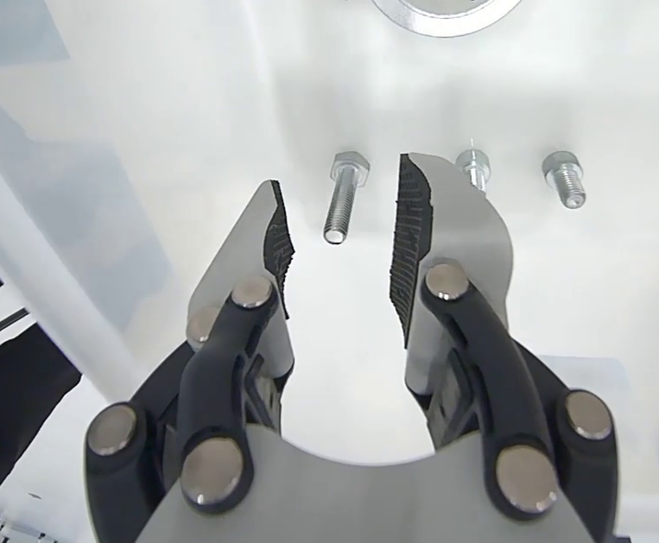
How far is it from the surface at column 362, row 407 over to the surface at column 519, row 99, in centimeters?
23.6
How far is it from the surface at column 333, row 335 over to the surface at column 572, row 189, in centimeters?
15.5
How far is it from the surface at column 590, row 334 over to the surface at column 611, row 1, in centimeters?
16.2
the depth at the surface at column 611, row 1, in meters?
0.097
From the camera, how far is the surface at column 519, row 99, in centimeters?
12.5
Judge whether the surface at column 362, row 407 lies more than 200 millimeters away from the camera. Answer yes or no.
Yes.
